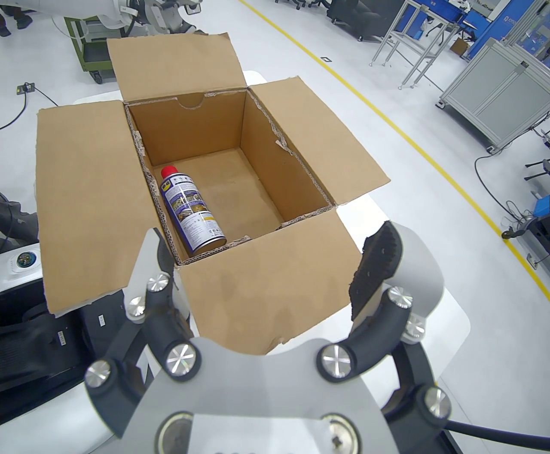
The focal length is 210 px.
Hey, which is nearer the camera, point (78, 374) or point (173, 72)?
point (173, 72)
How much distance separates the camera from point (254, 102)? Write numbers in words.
forty centimetres
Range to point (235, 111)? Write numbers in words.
forty-three centimetres
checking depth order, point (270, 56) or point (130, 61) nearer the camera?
point (130, 61)
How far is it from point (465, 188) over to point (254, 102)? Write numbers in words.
two hundred thirty-five centimetres
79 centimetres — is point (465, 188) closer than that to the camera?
no
